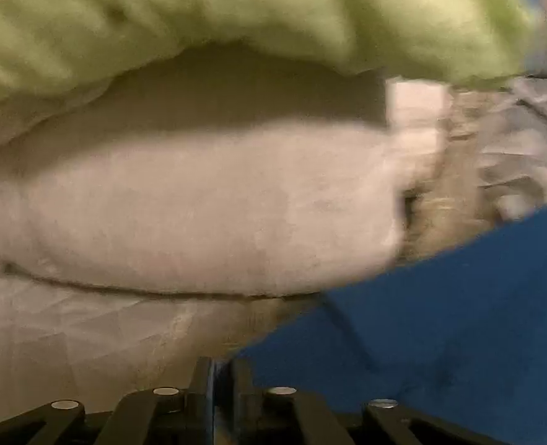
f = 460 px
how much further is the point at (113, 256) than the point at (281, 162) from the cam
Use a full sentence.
How much farther the point at (113, 256) is than the point at (281, 162) from the camera: 0.039 m.

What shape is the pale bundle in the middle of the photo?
A thick roll with rounded ends

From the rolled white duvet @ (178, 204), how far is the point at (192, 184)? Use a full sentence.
The direct distance between the rolled white duvet @ (178, 204) and the point at (192, 184) works out to 0.015 m.

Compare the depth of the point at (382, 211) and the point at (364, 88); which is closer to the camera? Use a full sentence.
Of the point at (382, 211) and the point at (364, 88), the camera is closer to the point at (364, 88).

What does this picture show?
It shows a close-up of several soft fabric items, with the dark tips of a gripper at the bottom edge.

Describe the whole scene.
A light green, puffy fabric hangs across the top, above a thick off-white bundle resting on a pale quilted surface. A blue cloth covers the lower right, reaching down to a black gripper at the bottom edge. The background on the right is blurry, with some whitish, crumpled material.

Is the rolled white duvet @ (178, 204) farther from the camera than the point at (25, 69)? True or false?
true

